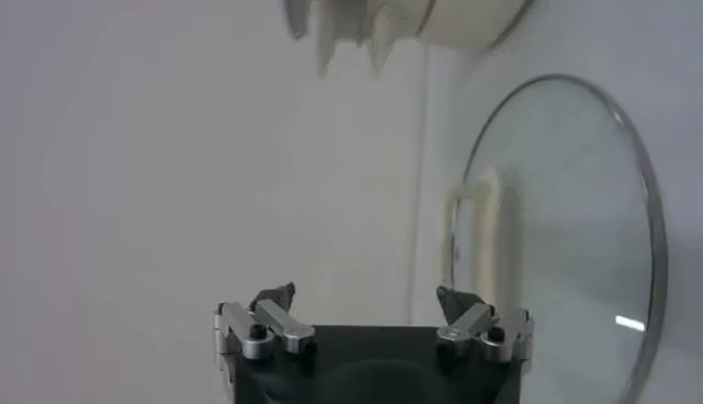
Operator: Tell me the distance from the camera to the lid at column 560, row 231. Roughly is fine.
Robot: 28 centimeters.
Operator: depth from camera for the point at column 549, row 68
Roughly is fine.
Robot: 30 centimeters.
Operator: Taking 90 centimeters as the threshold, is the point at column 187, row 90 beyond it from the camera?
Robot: No.
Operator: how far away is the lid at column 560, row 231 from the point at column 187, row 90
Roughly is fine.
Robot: 65 centimeters.
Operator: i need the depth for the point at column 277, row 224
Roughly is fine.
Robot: 67 centimeters.
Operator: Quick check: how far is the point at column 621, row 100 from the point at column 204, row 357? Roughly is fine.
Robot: 70 centimeters.
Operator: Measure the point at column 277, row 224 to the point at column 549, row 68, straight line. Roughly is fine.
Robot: 50 centimeters.
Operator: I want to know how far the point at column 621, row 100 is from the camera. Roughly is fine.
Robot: 23 centimeters.
